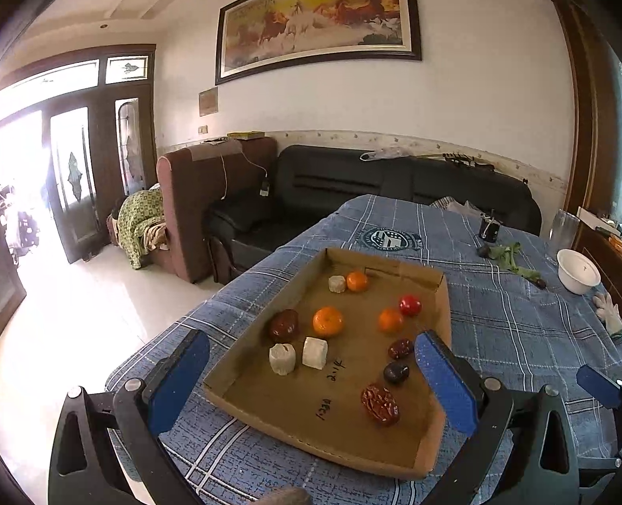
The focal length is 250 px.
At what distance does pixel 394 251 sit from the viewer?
471 millimetres

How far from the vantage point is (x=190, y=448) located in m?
0.139

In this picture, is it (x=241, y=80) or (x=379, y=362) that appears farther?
(x=241, y=80)

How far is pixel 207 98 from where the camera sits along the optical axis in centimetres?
203.5

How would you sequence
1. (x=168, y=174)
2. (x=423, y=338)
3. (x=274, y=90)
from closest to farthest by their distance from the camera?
(x=423, y=338) < (x=168, y=174) < (x=274, y=90)

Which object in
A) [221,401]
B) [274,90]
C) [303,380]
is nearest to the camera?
[221,401]

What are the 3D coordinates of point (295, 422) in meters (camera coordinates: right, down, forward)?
(-0.014, 0.152, 0.181)

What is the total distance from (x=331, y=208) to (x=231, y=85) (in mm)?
1643

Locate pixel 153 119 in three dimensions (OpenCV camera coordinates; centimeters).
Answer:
(-213.7, -182.6, 244.8)

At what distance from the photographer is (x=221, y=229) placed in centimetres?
142.6

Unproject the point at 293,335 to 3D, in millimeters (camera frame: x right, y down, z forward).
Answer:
(-21, 98, 278)

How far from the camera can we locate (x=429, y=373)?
0.085 meters

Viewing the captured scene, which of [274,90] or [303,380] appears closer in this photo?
[303,380]

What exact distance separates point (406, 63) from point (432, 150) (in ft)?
2.154

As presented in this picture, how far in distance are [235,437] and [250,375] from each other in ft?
0.246

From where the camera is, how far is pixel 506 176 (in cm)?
109.8

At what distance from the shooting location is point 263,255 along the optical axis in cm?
128.8

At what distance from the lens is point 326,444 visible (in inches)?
6.34

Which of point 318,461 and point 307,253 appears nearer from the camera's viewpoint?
point 318,461

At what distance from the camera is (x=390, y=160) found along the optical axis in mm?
1378

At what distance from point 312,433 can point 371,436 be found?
0.171ft

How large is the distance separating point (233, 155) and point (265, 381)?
5.160ft

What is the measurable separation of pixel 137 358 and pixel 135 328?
1354mm
